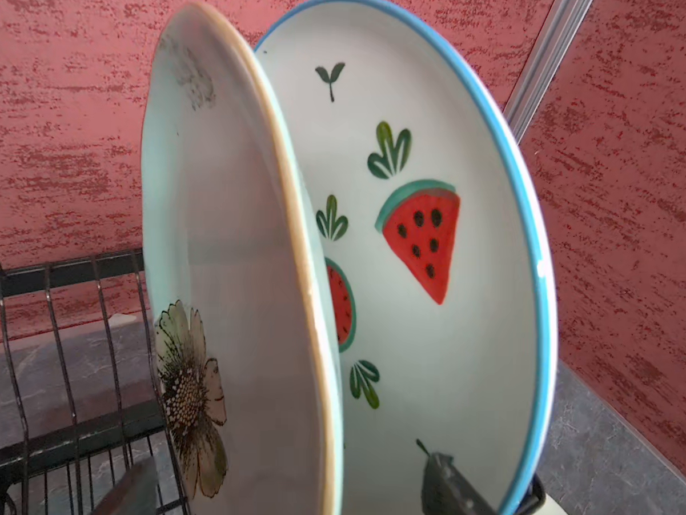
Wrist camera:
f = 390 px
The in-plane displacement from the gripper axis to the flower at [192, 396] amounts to 4.4 centimeters left and 5.0 centimeters down.
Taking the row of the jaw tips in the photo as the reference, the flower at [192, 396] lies above it.
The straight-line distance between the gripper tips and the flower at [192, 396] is 10.1 centimeters.
